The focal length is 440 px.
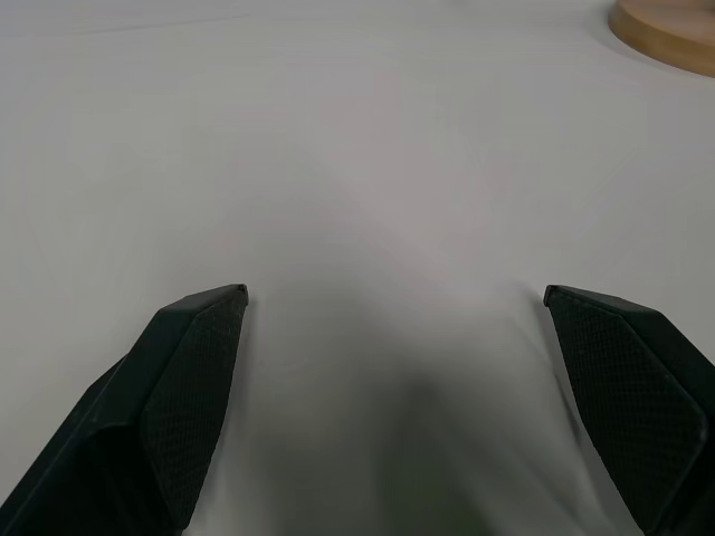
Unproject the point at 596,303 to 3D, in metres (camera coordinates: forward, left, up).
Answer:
(0.082, -0.044, -0.006)

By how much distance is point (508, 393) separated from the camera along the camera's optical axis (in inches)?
3.71

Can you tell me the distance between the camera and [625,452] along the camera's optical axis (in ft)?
0.23

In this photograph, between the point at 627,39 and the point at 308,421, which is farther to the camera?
the point at 627,39

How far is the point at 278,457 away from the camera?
0.09 meters

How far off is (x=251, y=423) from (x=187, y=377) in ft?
0.09

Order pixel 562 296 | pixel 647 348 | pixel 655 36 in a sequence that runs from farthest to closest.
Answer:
1. pixel 655 36
2. pixel 562 296
3. pixel 647 348

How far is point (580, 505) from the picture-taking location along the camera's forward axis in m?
0.08

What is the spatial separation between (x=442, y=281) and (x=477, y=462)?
0.148 feet

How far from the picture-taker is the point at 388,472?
84 millimetres

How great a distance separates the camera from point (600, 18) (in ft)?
0.86

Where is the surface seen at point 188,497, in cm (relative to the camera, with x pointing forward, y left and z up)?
(6.7, 2.6, -3.5)

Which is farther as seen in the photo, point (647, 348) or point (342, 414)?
point (342, 414)

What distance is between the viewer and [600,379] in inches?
3.03

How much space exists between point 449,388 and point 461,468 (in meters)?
0.02

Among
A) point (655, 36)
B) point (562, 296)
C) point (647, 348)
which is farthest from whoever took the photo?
point (655, 36)

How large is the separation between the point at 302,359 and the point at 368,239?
4.2 cm

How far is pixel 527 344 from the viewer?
10.3 centimetres

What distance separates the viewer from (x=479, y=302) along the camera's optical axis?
0.11 metres

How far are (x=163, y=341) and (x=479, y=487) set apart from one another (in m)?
0.06

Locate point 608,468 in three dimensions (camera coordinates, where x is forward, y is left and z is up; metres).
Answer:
(0.074, -0.043, -0.034)

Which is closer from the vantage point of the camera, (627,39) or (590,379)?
(590,379)
